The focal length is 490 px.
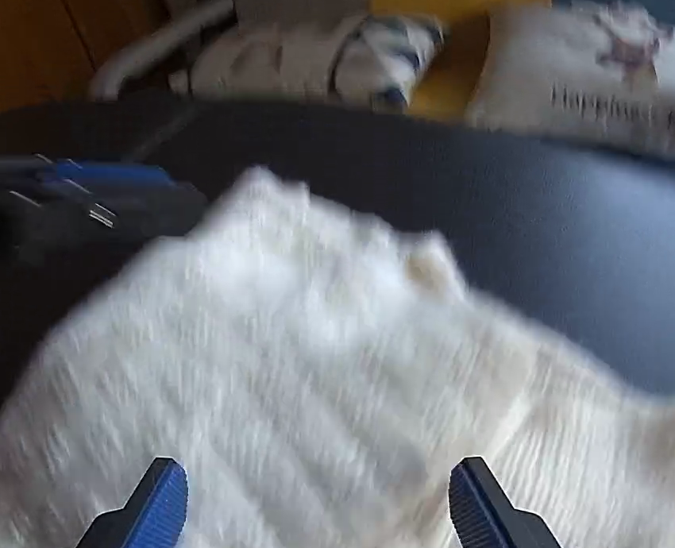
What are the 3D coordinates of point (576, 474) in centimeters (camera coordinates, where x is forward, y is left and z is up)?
(17.6, -10.3, -8.1)

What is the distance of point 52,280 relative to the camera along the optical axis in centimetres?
37.8

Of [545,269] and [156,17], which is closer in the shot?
[545,269]

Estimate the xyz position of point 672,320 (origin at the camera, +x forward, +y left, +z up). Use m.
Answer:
(0.234, -0.194, -0.020)

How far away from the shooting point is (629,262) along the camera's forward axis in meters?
0.270

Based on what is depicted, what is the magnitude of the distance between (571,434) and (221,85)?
2.990 ft

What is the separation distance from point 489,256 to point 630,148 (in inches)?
21.06

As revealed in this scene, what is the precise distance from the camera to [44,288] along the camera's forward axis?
373mm

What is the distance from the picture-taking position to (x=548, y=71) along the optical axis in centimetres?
68.2

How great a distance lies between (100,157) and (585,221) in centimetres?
52.4

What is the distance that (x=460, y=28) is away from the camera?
91.7 cm

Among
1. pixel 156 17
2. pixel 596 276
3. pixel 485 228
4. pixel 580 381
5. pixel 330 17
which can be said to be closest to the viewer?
pixel 580 381

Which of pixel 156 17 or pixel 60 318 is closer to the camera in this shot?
pixel 60 318

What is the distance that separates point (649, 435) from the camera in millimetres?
186

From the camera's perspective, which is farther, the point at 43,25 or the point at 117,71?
the point at 43,25

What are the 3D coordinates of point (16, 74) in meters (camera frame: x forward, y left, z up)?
(1.105, 0.903, 0.613)

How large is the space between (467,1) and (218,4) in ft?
1.959

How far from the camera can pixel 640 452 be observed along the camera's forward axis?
181mm

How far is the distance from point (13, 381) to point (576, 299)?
0.388 meters

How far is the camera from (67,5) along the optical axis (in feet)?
3.873

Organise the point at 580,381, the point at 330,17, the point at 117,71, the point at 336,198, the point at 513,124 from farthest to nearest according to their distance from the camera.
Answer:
1. the point at 330,17
2. the point at 117,71
3. the point at 513,124
4. the point at 336,198
5. the point at 580,381

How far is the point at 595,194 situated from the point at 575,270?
84 millimetres

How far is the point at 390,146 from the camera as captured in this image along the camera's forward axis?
0.402 meters
